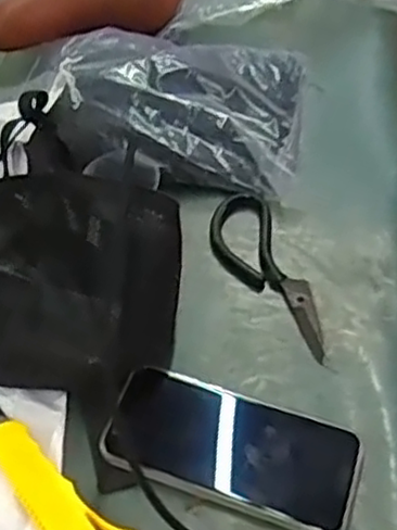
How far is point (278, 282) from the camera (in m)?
0.57
